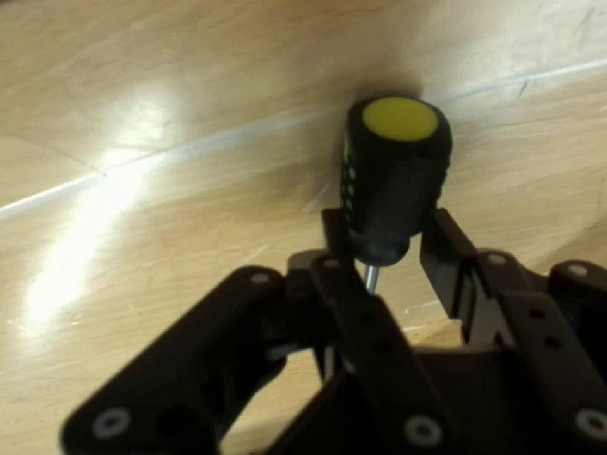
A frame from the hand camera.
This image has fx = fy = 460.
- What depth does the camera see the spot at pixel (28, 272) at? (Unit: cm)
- It's roughly 18 cm from the lens.
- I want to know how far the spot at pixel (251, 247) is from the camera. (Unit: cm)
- The spot at pixel (251, 247) sits about 19 cm away.
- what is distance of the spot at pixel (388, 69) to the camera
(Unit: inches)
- I'd say 6 in.
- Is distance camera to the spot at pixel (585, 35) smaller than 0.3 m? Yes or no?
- Yes
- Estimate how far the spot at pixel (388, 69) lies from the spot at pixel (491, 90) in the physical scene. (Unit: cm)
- That's roughly 4 cm.
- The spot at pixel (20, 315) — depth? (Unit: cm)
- I'd say 20 cm.
